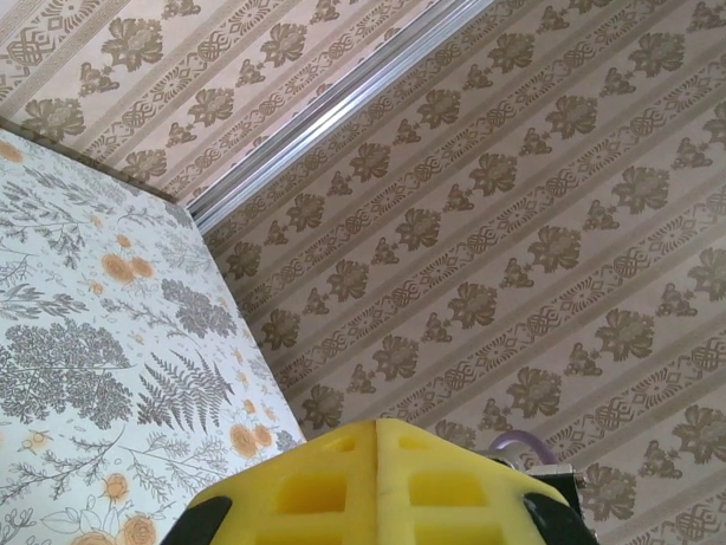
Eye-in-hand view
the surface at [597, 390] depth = 58 centimeters.
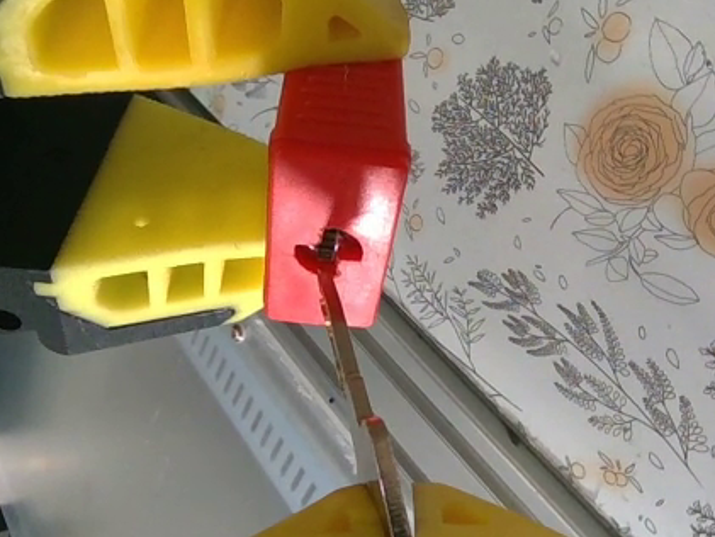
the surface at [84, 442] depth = 55 centimeters.
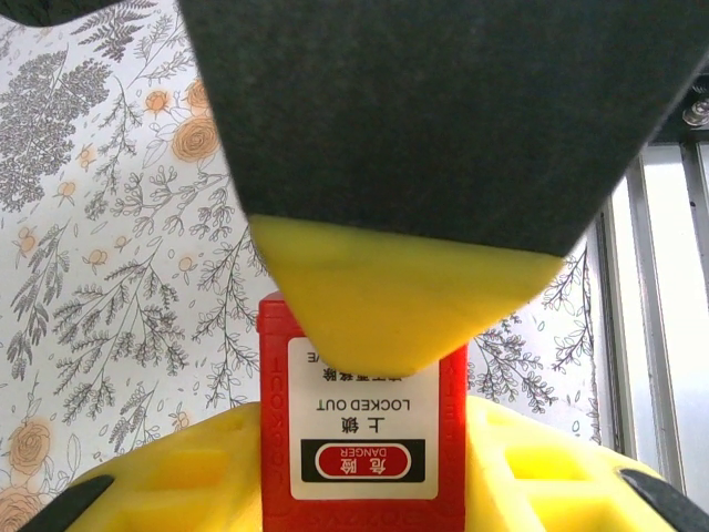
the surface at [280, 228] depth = 5 centimeters.
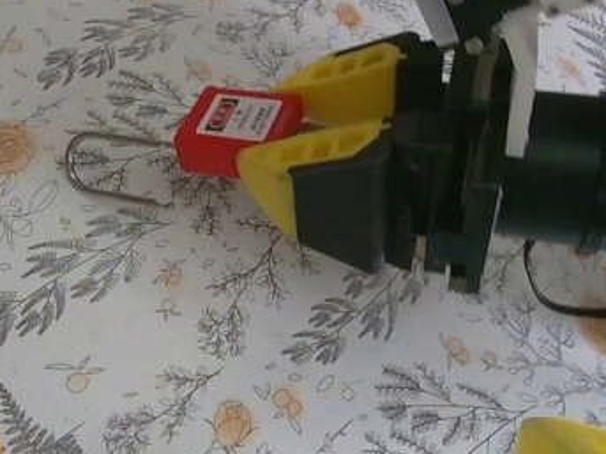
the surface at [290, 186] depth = 25 centimeters.
